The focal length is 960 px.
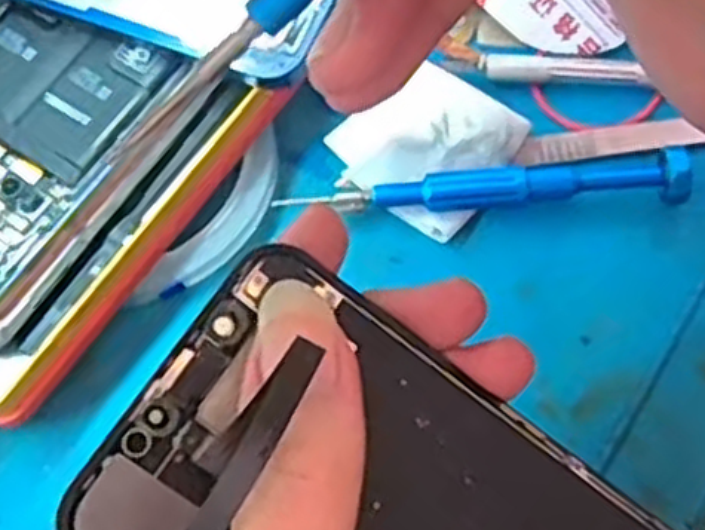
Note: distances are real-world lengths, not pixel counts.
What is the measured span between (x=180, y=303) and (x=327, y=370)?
13.1cm

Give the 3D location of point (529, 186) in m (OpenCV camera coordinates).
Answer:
(0.052, -0.023, 0.282)

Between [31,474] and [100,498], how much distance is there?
0.386 ft

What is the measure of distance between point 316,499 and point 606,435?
0.437 ft

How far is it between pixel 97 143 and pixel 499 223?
12.2 centimetres

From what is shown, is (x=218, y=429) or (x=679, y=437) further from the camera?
(x=679, y=437)

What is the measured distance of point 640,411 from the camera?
0.27 metres

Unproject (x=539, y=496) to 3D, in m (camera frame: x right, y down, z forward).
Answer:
(0.038, 0.047, 0.195)

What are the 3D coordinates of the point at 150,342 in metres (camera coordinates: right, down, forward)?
(-0.060, 0.023, 0.287)

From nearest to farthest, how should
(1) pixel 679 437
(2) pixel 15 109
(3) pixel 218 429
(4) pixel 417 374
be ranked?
(3) pixel 218 429 < (4) pixel 417 374 < (1) pixel 679 437 < (2) pixel 15 109

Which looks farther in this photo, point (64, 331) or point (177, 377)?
point (64, 331)

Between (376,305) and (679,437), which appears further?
(679,437)

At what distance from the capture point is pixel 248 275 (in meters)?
0.18

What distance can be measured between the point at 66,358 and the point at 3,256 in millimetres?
34

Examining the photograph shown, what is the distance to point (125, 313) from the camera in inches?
11.28

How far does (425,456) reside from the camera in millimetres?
190

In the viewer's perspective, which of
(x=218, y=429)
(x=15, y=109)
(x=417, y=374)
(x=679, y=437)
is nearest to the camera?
(x=218, y=429)

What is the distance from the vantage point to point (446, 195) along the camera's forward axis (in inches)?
11.23

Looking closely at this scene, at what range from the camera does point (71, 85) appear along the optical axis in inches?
11.62

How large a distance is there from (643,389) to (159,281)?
14.4cm

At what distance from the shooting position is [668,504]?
25.9 cm

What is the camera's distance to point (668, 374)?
270mm

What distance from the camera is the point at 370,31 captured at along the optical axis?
160 mm
